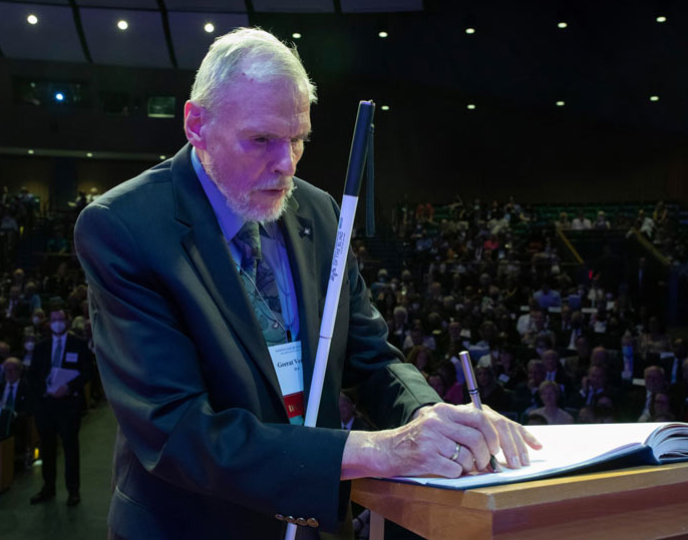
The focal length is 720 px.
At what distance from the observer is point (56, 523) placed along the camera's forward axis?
5.75 metres

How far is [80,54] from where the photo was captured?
18.9 m

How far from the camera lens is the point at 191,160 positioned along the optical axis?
4.41ft

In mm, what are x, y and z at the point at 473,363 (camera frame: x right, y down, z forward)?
(1349, 969, 7501)

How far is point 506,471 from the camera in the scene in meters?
0.92

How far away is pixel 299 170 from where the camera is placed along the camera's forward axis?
19423 millimetres

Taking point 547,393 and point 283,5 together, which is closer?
point 547,393

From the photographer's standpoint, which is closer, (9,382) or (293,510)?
(293,510)

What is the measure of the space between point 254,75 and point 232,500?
2.18 feet

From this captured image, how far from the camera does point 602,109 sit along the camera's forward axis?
19009 millimetres

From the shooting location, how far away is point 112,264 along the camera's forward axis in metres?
1.14

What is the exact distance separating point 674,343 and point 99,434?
6318 millimetres

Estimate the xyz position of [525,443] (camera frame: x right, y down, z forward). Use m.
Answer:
(0.26, 0.25, 1.05)

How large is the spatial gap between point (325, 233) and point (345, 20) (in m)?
16.5

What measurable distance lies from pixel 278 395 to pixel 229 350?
4.6 inches

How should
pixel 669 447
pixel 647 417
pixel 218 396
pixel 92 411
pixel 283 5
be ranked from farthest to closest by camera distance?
pixel 283 5, pixel 92 411, pixel 647 417, pixel 218 396, pixel 669 447

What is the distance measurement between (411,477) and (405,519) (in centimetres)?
5

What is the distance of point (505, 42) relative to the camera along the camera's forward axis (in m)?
16.2

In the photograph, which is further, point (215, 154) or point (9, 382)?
point (9, 382)

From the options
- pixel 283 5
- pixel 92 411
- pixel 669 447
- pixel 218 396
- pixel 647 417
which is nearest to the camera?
pixel 669 447

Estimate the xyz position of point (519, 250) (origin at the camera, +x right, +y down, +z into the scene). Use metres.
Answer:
(3.16, -0.34, 13.05)

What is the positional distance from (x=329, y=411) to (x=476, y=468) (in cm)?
44

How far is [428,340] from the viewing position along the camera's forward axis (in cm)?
818
